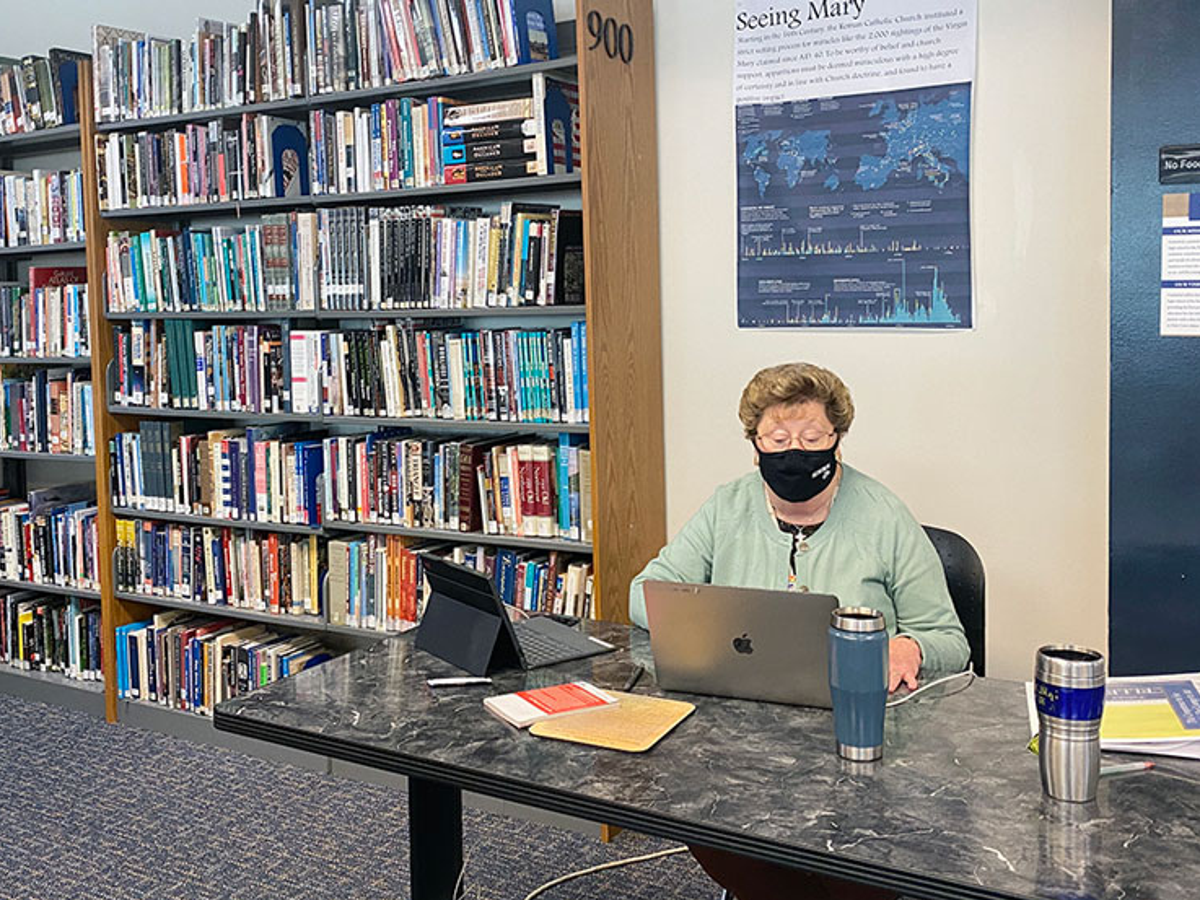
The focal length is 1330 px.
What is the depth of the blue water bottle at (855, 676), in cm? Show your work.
Edge pixels: (859, 607), (859, 762)
Real size ≈ 21.5 cm
Size in pixels = 762 - 607 = 155 px
Distance = focal length * real size / size in pixels = 1330 * 21.5 / 155 = 184.5 cm
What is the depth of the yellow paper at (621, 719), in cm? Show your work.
Edge pixels: (528, 730), (694, 706)
Real size ≈ 25.7 cm
Size in pixels = sqrt((694 - 528)^2 + (730 - 706)^2) = 168 px
Distance = focal length * real size / size in pixels = 1330 * 25.7 / 168 = 203.5 cm
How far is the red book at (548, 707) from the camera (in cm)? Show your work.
Edge pixels: (493, 715), (611, 694)
Real size ≈ 19.4 cm
Size in pixels = sqrt((611 - 493)^2 + (715 - 694)^2) = 120 px
Distance = focal length * real size / size in pixels = 1330 * 19.4 / 120 = 215.0 cm
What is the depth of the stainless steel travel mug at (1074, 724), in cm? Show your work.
Edge pixels: (1069, 646), (1069, 803)
Real size ≈ 20.0 cm
Size in pixels = 803 - 646 = 157 px
Distance = focal length * real size / size in pixels = 1330 * 20.0 / 157 = 169.4 cm
